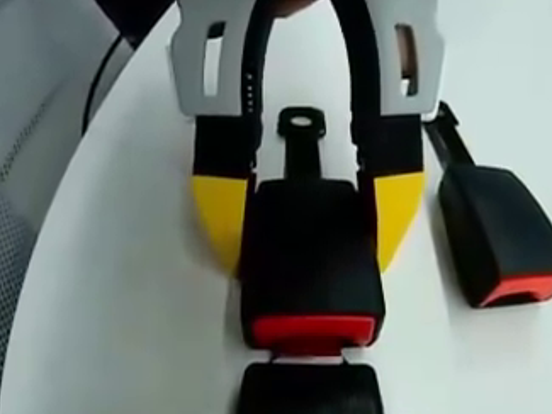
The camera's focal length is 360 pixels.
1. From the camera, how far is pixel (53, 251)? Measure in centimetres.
About 17.5 cm from the camera.
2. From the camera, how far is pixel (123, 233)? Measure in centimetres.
About 18.0 cm from the camera.
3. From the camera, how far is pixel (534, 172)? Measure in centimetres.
About 20.6 cm from the camera.
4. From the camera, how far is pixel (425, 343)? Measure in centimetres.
About 13.9 cm from the camera.
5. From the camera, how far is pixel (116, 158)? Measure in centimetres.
About 21.7 cm from the camera.
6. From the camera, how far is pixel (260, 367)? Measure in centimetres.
About 11.9 cm from the camera.
